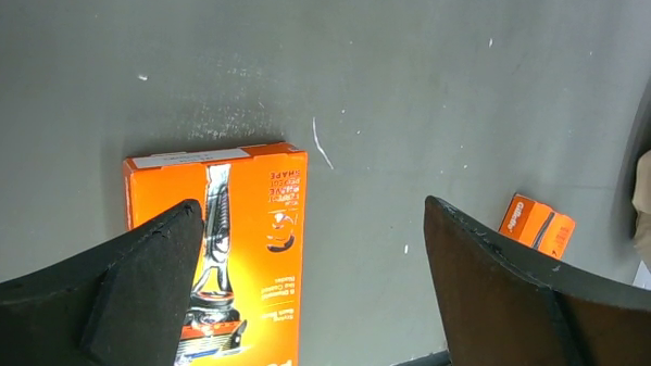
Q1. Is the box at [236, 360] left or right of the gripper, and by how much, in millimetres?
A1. Left 46 mm

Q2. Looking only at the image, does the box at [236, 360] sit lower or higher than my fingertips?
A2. Lower

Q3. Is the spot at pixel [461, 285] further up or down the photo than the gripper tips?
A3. Down

